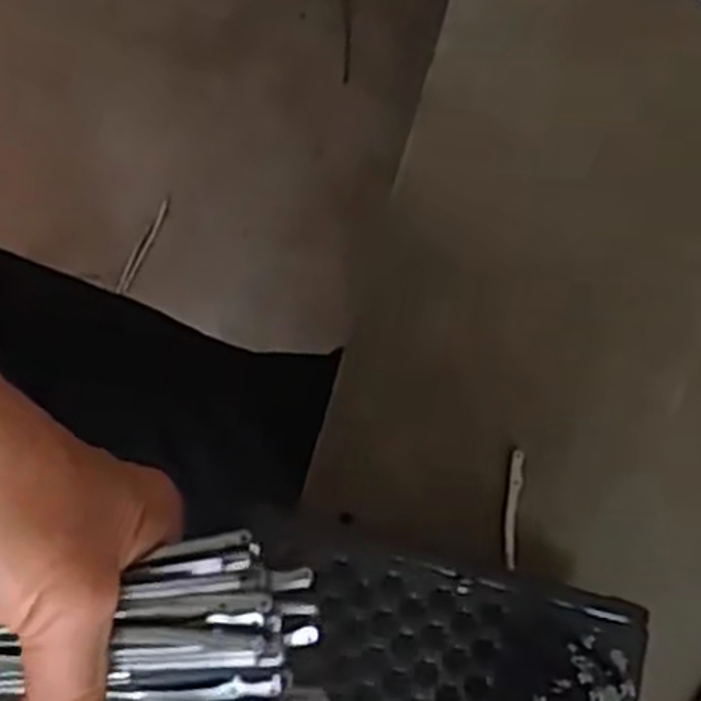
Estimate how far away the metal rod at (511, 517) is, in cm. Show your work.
Edges: (517, 448), (507, 569)
Real span: about 5.2 cm
Span in the image = sqrt((517 - 507)^2 + (569 - 448)^2) = 121 px
Focal length: about 1020 px
Depth = focal length * real span / span in the image = 1020 * 5.2 / 121 = 43.8 cm
